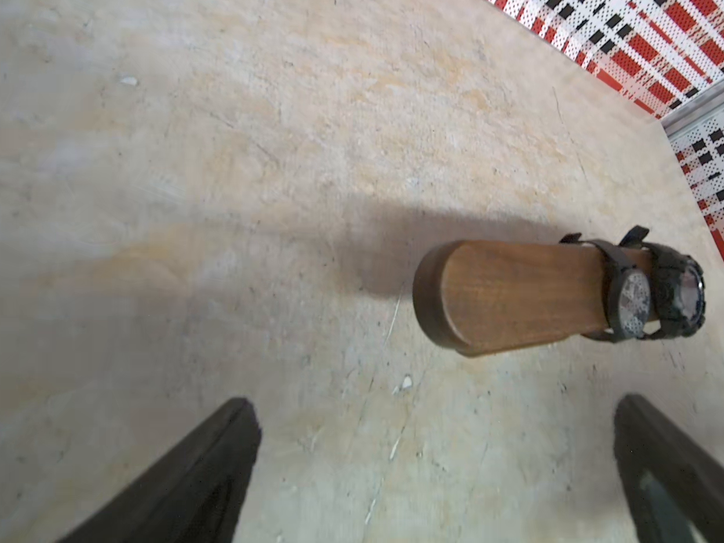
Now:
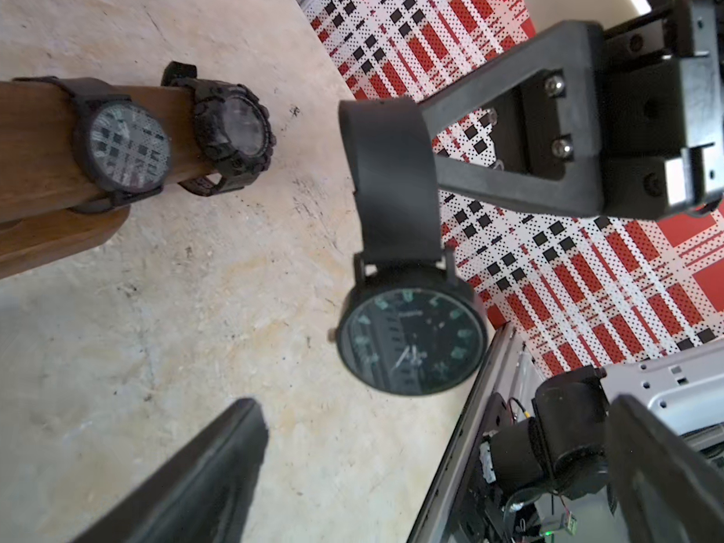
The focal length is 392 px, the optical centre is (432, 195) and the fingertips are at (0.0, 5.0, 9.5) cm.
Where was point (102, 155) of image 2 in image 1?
[621, 308]
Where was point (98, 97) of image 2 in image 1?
[625, 265]
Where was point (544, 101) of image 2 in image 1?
out of view
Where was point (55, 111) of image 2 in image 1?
[599, 269]
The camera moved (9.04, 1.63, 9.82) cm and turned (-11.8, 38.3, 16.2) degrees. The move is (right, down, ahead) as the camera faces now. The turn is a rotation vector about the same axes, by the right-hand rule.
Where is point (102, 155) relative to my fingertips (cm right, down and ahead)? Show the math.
Same point in image 1: (621, 308)
Lens distortion: small
Corrected for the turn = (621, 308) rotated by (11.8, -38.3, -16.2) degrees = (356, 202)
Disparity in x = 356 - 102 = 254 px
Pixels from centre = 356 - 432 = -76 px
Depth = (focal length * move right - pixels from centre * move ahead) / disparity = (392 * 9.04 - (-76) * 9.82) / 254 = (3543.68 - (-746.32)) / 254 = 4290 / 254 = 16.9 cm
Right of the camera = (x - centre x) * depth / focal length = (102 - 432) * 16.9 / 392 = -14.2 cm
Down from the camera = (y - centre y) * depth / focal length = (155 - 195) * 16.9 / 392 = -1.7 cm
Offset = (right, down, depth) - fingertips = (-14.2, -1.7, 16.9) - (0.0, 5.0, 9.5) = (-14.2, -6.7, 7.4) cm
If I closed now, would that point be between the fingertips? no
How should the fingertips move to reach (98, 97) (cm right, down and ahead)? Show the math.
Same point in image 1: (625, 265)
Lens distortion: small
Corrected for the turn = (625, 265) rotated by (11.8, -38.3, -16.2) degrees = (350, 164)
Disparity in x = 350 - 98 = 252 px
Pixels from centre = 350 - 432 = -82 px
Depth = (focal length * move right - pixels from centre * move ahead) / disparity = (392 * 9.04 - (-82) * 9.82) / 252 = (3543.68 - (-805.24)) / 252 = 4348.92 / 252 = 17.3 cm
Right of the camera ≈ -14.9 cm
Down from the camera ≈ -4.0 cm
Offset = (right, down, depth) - fingertips = (-14.9, -4.0, 17.3) - (0.0, 5.0, 9.5) = (-14.9, -9.0, 7.8) cm
If I closed now, would that point be between the fingertips? no
